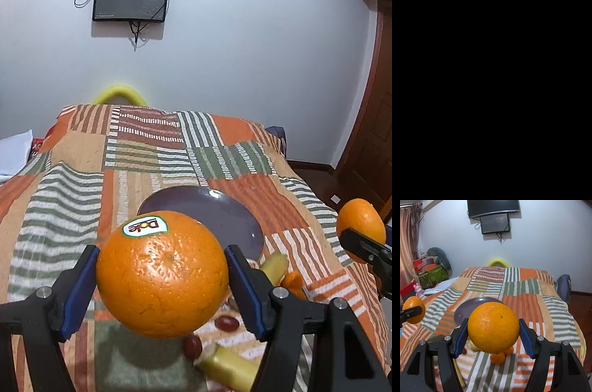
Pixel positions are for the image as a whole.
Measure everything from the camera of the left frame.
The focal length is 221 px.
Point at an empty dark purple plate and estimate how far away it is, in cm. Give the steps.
Pixel: (219, 219)
Endpoints: (154, 193), (264, 237)
Size in pixels = √((264 − 154)² + (237 − 193)²) = 118 px
True size ≈ 19.1 cm
Distance from the camera = focal length × true size / size in pixels = 221 × 19.1 / 118 = 35.8 cm
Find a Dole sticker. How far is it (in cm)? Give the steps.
Pixel: (146, 227)
Endpoints: (122, 231), (166, 222)
Size in pixels = √((166 − 122)² + (231 − 222)²) = 45 px
True size ≈ 2.1 cm
Distance from the camera = focal length × true size / size in pixels = 221 × 2.1 / 45 = 10.3 cm
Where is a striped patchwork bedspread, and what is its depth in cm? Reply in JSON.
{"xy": [62, 211], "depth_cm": 30.4}
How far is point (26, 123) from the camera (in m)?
1.219
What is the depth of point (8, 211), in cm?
27.2
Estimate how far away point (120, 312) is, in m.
0.084
